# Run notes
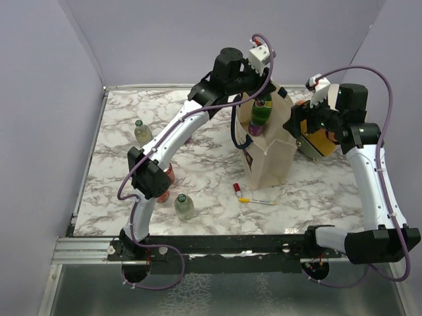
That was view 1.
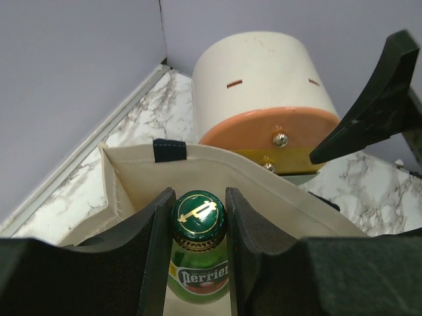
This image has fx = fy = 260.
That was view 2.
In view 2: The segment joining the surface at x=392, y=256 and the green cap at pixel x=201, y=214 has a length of 0.095 metres.
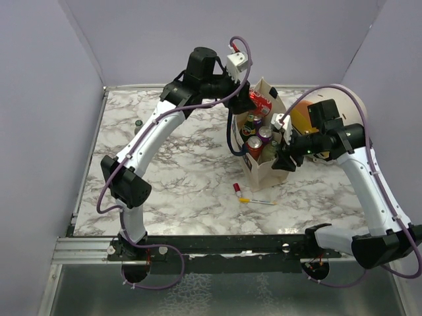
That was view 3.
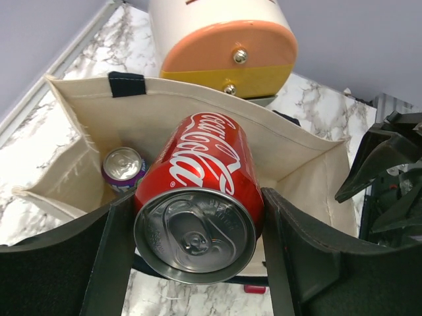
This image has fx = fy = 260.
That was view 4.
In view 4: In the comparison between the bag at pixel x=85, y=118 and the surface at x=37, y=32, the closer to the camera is the bag at pixel x=85, y=118.
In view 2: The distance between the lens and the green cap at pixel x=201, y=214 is 0.122 metres.
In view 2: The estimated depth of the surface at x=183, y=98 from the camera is 0.658 metres.
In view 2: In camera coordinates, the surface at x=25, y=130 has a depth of 0.443 metres.
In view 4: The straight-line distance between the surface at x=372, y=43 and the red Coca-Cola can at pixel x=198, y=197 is 0.652 metres.
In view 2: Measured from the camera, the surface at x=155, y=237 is 0.095 metres away.
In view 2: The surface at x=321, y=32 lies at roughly 0.493 metres from the camera.
